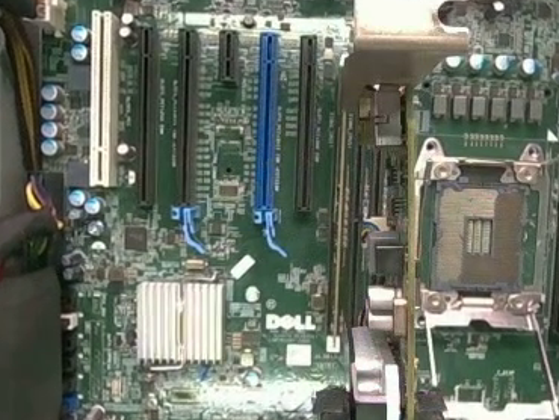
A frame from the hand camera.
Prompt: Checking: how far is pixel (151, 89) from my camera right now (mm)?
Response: I'd estimate 315 millimetres.

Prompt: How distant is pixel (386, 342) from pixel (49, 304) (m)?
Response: 0.196 metres or so.

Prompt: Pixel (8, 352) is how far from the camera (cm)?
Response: 25.1 centimetres, roughly.

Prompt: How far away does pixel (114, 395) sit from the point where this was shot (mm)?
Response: Pixel (114, 395) sits about 325 millimetres away.

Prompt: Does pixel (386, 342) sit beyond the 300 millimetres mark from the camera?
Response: No

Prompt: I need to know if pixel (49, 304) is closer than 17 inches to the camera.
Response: Yes

